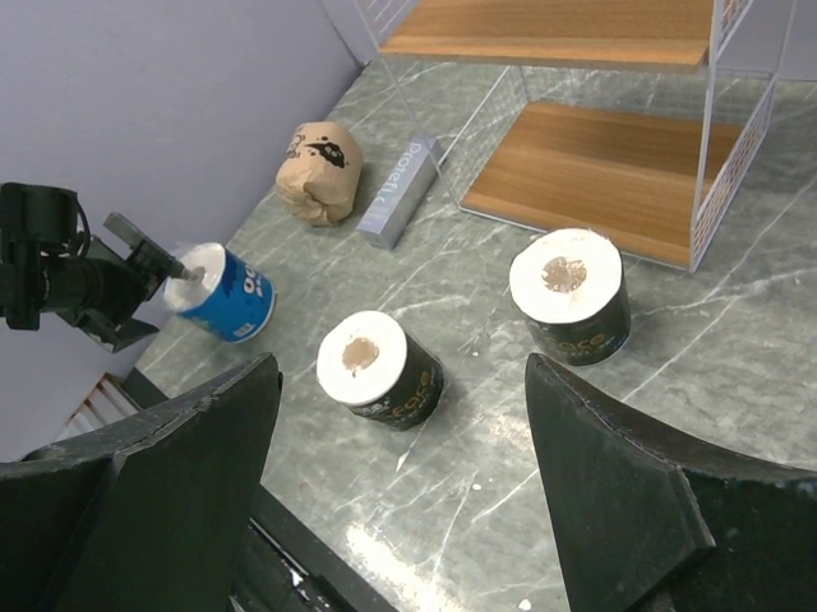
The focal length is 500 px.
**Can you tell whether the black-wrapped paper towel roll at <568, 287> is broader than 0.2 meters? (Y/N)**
N

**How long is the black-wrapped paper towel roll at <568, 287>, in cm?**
13.2 centimeters

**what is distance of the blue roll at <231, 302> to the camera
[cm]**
66.1 centimeters

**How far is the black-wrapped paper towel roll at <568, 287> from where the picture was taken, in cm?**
43.8 centimeters

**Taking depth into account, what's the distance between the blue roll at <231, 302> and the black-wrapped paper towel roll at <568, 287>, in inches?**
17.3 inches

